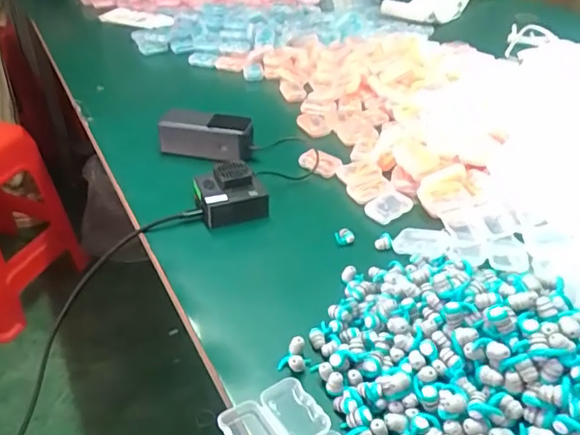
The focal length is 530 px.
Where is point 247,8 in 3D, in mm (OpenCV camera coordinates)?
(-98, -473, 1204)

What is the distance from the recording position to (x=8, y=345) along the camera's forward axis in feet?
4.718

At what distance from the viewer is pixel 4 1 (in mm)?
2338

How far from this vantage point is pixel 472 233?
0.604 meters

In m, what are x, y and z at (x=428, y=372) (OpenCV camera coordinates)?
(0.107, 0.121, 0.420)

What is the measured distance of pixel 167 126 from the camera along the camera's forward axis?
768 millimetres

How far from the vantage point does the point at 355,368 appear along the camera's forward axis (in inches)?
17.72

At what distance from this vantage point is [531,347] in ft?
1.274

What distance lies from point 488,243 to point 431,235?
0.213 feet

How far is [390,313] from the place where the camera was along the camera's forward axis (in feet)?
1.550

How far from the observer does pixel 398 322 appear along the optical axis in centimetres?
45.4

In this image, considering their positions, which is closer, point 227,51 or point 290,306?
point 290,306

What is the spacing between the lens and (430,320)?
1.467 feet

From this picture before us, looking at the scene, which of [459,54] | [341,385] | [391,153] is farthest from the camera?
[459,54]

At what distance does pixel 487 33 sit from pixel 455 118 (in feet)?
2.342

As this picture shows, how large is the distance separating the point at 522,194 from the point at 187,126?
1.470 feet

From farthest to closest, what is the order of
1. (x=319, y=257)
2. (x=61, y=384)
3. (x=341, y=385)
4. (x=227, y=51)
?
1. (x=61, y=384)
2. (x=227, y=51)
3. (x=319, y=257)
4. (x=341, y=385)

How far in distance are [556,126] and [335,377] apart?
44.1 cm

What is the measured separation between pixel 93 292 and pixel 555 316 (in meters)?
1.367

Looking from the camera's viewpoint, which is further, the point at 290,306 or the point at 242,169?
the point at 242,169

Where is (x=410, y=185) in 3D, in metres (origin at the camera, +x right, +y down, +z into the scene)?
(0.153, -0.041, 0.689)

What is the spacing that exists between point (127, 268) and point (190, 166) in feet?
3.283

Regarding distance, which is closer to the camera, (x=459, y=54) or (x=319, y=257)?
(x=319, y=257)
